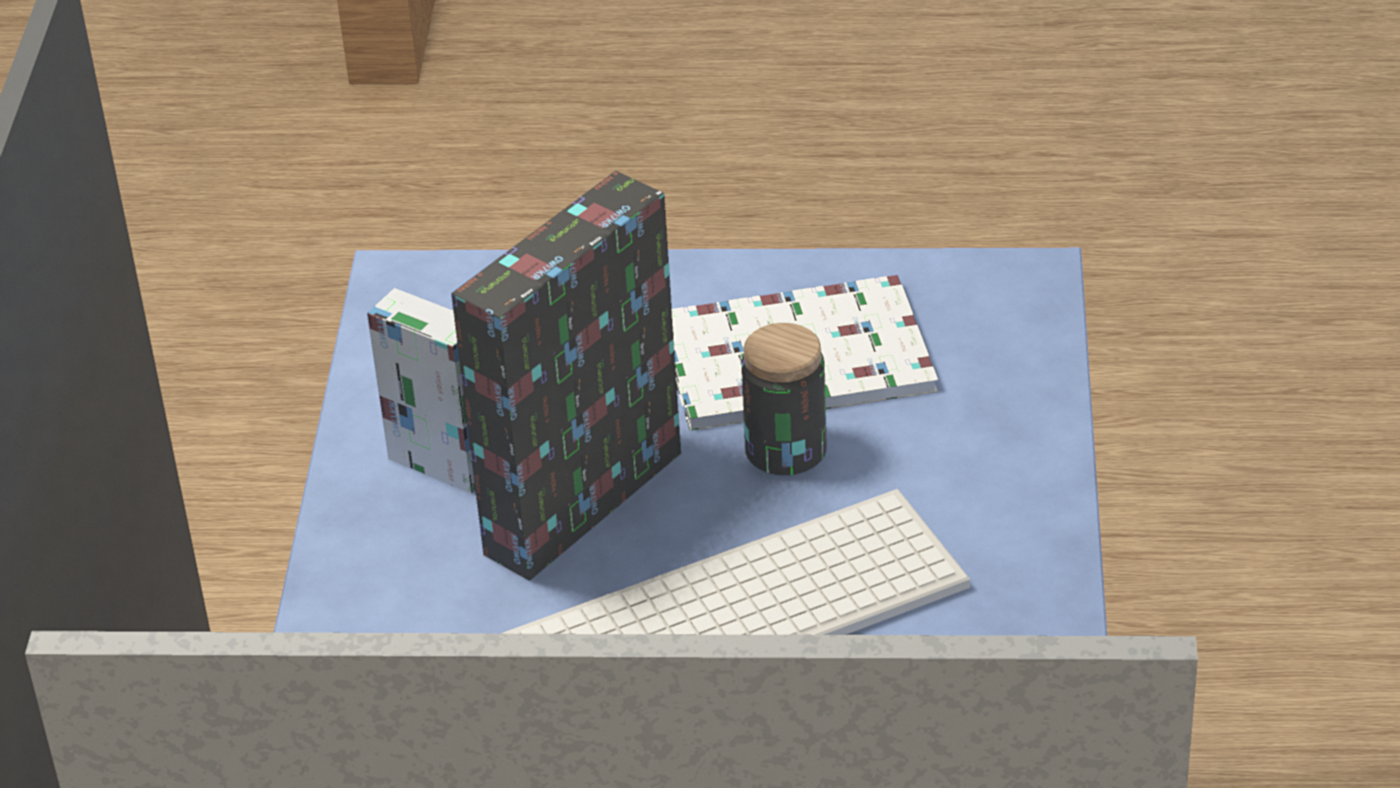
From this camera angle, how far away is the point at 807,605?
104.69 inches

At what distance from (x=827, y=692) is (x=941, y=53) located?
9.766 ft

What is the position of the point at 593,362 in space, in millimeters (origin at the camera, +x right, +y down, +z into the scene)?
(-90, -27, 2662)

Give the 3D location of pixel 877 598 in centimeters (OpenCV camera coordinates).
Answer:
(15.1, 17.4, 266.4)

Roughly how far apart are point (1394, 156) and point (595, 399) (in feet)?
7.29

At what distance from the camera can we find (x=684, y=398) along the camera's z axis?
2.87 metres

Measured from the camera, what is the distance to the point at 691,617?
2655 millimetres

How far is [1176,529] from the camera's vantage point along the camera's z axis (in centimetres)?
400.7

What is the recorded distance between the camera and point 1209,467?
13.427 ft

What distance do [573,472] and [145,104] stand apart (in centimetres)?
230.3

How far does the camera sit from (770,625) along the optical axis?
264.7 centimetres

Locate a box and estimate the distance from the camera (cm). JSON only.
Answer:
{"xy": [569, 372], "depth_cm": 263.9}

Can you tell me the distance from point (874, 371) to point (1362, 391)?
1.49 metres

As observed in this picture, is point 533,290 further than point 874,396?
No

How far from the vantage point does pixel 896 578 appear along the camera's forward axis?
8.803 feet

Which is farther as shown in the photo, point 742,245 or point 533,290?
point 742,245

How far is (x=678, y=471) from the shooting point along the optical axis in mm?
2820

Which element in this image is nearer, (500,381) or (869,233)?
(500,381)
